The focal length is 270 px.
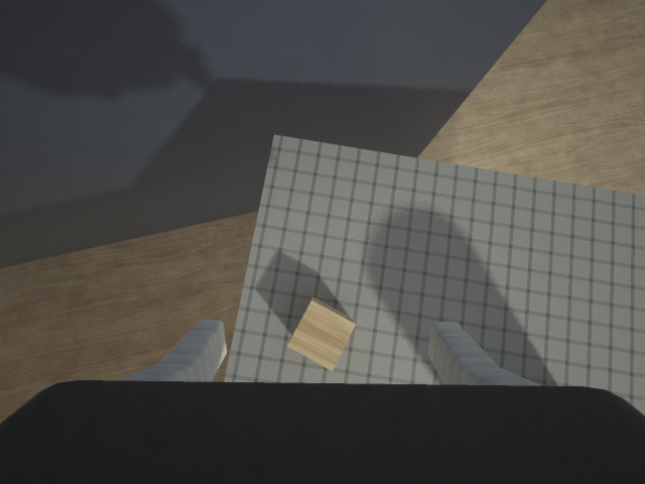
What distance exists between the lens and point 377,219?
20.7 centimetres

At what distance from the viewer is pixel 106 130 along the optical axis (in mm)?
373

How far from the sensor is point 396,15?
30.2 cm

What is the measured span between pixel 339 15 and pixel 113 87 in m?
0.263

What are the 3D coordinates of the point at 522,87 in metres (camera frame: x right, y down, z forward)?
(0.722, -0.558, 0.980)

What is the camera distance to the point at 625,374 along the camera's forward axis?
195mm

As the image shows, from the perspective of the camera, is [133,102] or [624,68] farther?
[624,68]

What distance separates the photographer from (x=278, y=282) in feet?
0.655

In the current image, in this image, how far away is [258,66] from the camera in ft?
1.069

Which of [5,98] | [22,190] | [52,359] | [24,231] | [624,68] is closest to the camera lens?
[5,98]

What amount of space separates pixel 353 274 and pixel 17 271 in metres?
1.198

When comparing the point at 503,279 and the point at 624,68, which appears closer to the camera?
the point at 503,279

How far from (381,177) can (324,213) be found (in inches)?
2.09

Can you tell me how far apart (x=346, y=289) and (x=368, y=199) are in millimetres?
71

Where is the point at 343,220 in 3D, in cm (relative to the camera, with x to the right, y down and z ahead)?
(1.6, -1.6, 20.7)

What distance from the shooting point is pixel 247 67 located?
1.061ft

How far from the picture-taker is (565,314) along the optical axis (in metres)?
0.200
